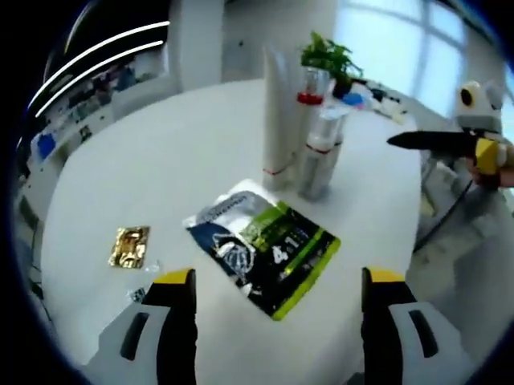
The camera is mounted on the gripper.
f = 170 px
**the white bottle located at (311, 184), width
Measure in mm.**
29 millimetres

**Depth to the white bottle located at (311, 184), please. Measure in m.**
0.213 metres

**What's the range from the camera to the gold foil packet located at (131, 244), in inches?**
6.4 inches

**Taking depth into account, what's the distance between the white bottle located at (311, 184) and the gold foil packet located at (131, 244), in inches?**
10.1 inches

